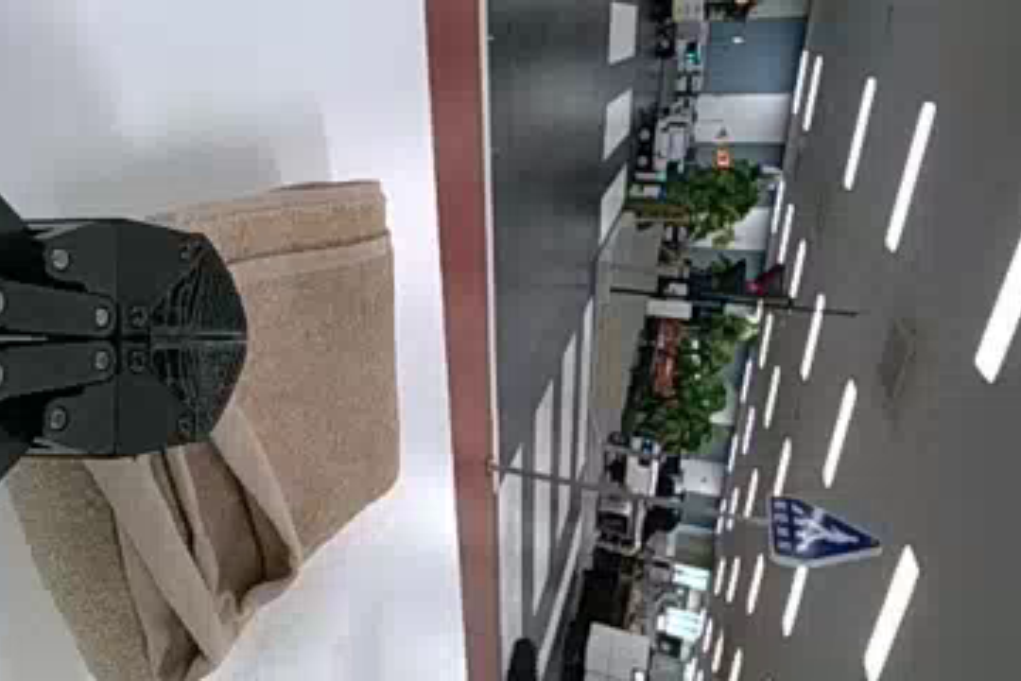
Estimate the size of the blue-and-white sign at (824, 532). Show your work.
Actual size ~ 44.8 cm
Edge pixels: (770, 532), (863, 532)
Size in the image = 863 - 770 = 93 px
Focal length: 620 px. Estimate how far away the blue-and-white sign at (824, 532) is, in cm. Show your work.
Distance from the camera = focal length * actual size / size in the image = 620 * 44.8 / 93 = 298.7 cm
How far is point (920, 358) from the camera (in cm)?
471.6
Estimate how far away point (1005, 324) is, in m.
3.435
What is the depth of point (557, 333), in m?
5.321
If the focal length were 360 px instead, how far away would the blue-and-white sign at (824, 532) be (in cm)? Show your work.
Distance from the camera = focal length * actual size / size in the image = 360 * 44.8 / 93 = 173.4 cm
